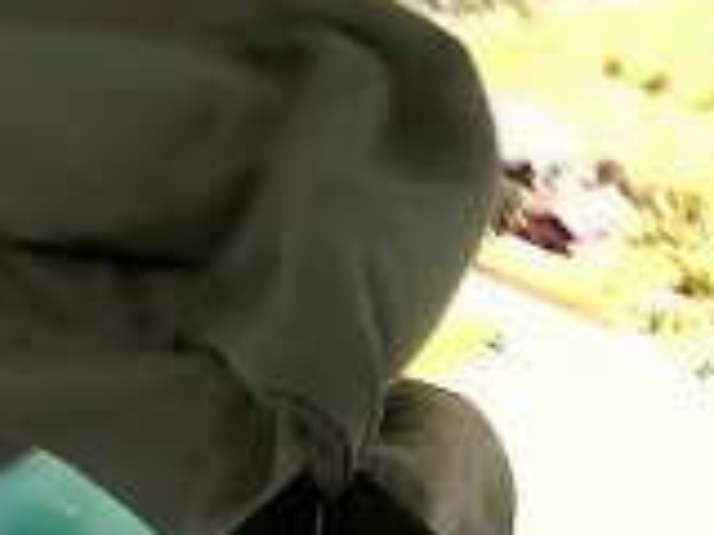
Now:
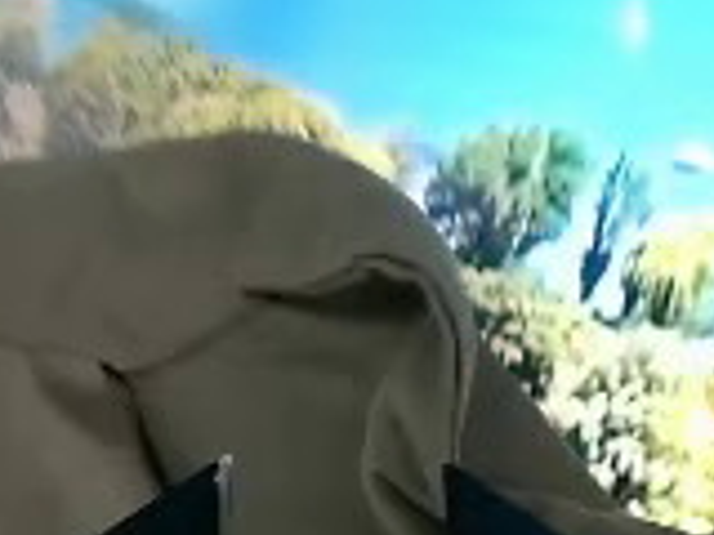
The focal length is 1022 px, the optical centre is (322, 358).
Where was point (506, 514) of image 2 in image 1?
on the gripper
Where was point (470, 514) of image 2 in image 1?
on the gripper
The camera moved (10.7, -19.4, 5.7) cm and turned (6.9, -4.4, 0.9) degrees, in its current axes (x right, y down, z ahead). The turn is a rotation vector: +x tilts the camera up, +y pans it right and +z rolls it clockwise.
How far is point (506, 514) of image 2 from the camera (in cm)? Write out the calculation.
Match in image 1: it moves with the camera, so can't triangulate
Depth ~ 17.0 cm
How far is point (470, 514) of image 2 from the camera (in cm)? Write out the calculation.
Match in image 1: it moves with the camera, so can't triangulate
Depth ~ 17.1 cm
